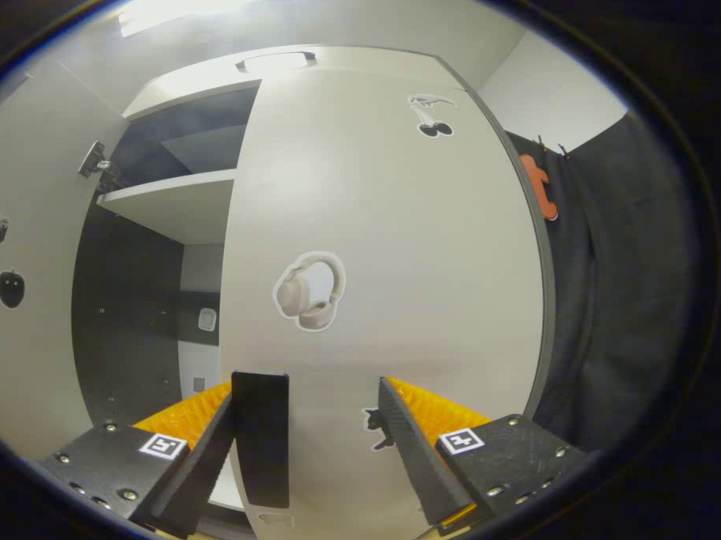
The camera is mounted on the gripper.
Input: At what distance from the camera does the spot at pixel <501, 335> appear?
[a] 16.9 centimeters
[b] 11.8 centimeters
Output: a
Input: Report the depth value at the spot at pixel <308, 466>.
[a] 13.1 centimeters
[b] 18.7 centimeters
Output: a
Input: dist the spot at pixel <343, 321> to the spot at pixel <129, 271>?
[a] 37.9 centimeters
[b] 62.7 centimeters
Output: a
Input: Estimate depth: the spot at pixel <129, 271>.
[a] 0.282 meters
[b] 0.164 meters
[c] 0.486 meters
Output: a
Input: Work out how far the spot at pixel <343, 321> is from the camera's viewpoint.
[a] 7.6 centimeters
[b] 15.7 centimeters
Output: b
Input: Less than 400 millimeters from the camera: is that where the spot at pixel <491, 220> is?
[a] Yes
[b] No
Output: a
